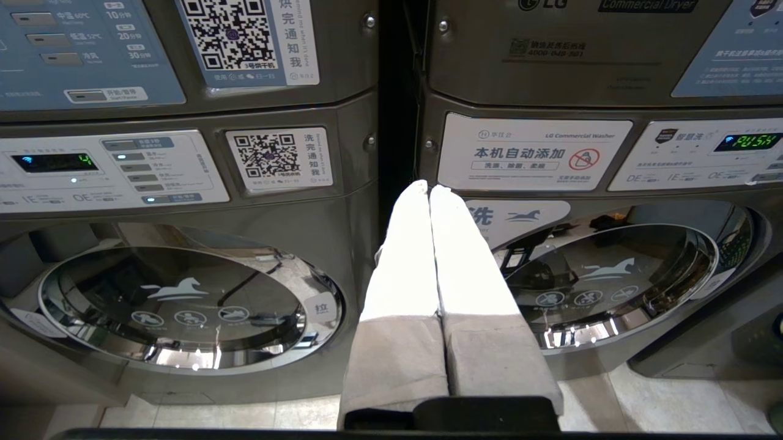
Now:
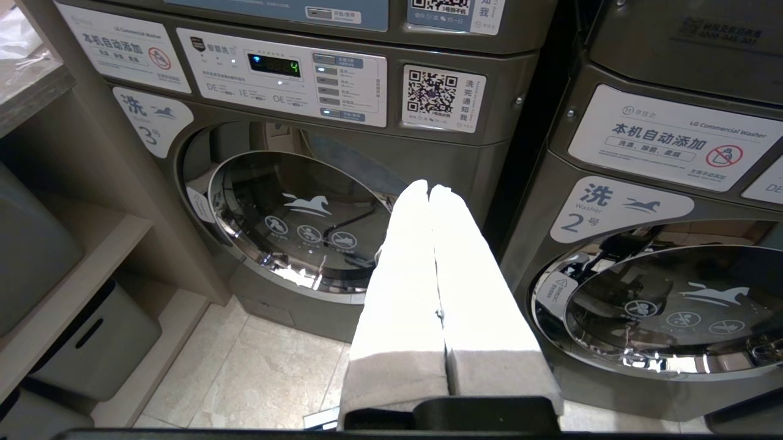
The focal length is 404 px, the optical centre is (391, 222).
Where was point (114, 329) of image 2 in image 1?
out of view
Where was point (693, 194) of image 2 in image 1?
[567, 197]
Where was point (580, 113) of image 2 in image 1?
[438, 144]
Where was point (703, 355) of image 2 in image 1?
[610, 319]
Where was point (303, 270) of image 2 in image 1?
[198, 351]
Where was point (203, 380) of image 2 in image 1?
out of view
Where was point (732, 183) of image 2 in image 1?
[597, 180]
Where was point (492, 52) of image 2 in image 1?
[322, 102]
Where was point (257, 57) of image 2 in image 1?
[27, 158]
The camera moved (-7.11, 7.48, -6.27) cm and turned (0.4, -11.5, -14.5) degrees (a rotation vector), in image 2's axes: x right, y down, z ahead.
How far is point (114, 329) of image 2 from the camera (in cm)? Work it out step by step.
Same point in image 1: out of view, so can't triangulate
Estimated depth ≈ 103.9 cm
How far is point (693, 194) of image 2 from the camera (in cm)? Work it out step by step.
Same point in image 1: (567, 197)
Lens distortion: small
Corrected for the turn = (567, 197) rotated by (-0.4, 11.5, 14.5) degrees = (674, 258)
Shift in y = 258 − 194 = 64 px
Pixels from centre = 258 − 222 = 36 px
Depth = (focal length × move down − pixels from centre × move ahead) / shift = (404 × 7.48 − 36 × (-6.27)) / 64 = (3021.92 − (-225.72)) / 64 = 3247.64 / 64 = 50.7 cm
